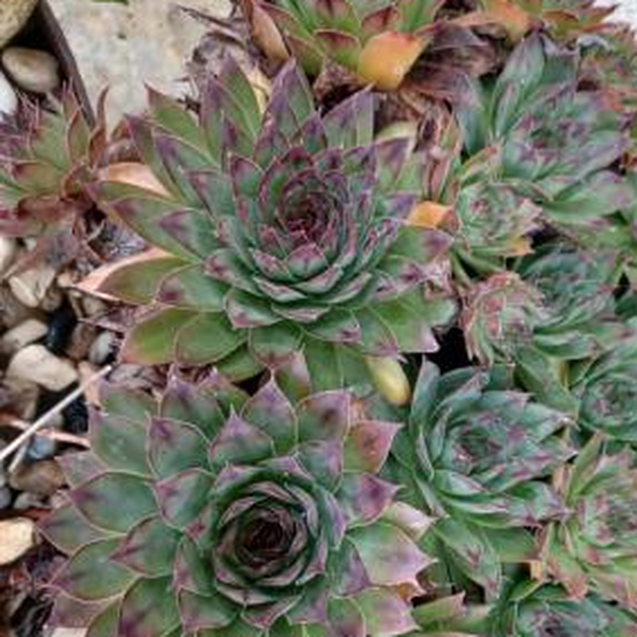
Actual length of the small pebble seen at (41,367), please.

1.9 cm

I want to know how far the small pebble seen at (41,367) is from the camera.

50.5 cm

